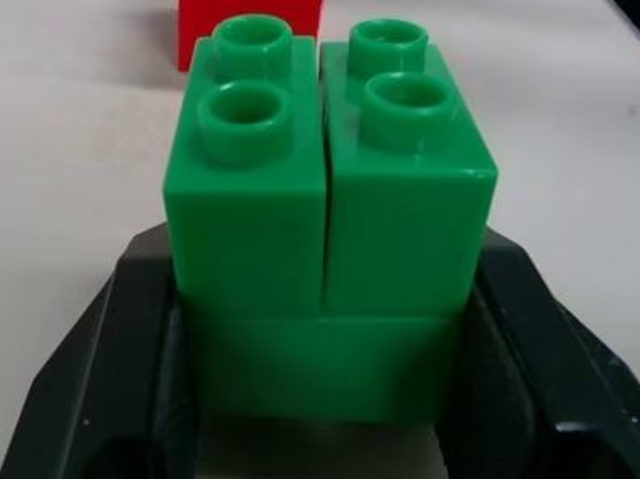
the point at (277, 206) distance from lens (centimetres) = 6.5
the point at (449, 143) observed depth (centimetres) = 7.0
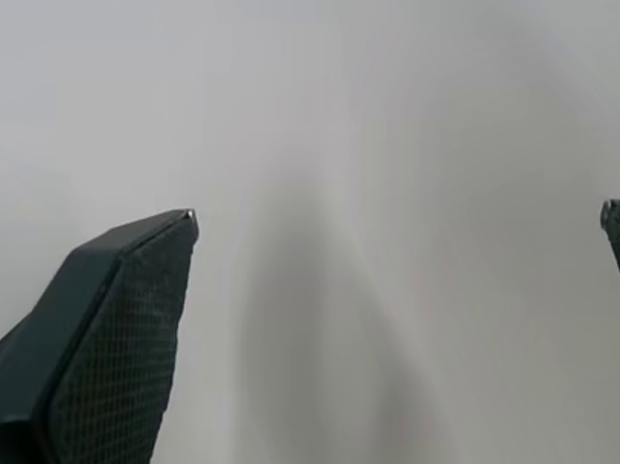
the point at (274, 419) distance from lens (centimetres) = 13.3
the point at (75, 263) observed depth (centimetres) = 7.3
